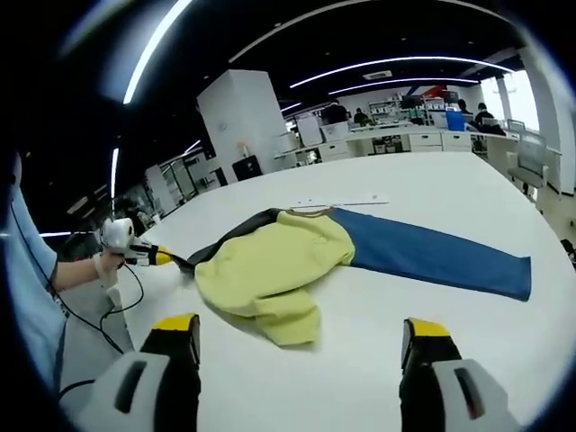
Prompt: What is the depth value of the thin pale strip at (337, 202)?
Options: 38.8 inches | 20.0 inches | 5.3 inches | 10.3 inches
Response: 20.0 inches

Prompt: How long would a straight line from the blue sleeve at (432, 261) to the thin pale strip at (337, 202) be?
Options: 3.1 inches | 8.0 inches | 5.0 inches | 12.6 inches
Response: 12.6 inches

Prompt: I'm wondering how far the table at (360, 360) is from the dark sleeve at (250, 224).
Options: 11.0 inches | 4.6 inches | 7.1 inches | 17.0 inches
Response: 17.0 inches

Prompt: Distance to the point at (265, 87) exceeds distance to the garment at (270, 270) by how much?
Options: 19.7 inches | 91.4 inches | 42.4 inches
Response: 91.4 inches

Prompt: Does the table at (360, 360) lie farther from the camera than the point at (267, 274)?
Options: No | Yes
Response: No

